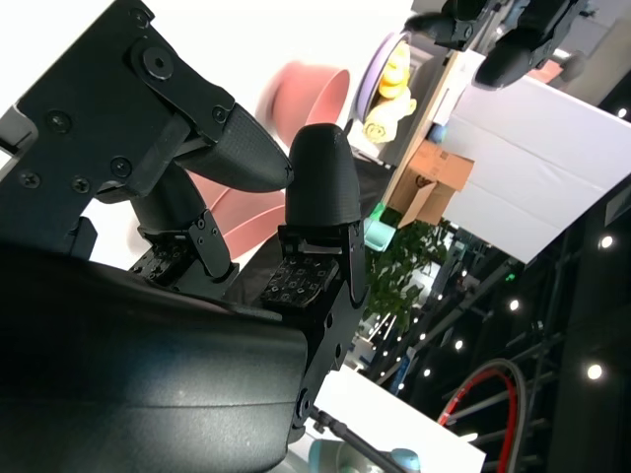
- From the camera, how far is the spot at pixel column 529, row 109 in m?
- 1.84m
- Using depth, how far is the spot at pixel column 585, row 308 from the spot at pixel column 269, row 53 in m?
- 3.90m
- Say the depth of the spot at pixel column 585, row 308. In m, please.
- 3.37m
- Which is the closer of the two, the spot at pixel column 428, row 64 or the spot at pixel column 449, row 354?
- the spot at pixel column 428, row 64
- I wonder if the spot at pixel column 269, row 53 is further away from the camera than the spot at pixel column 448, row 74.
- no
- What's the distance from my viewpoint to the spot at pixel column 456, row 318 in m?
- 5.20m
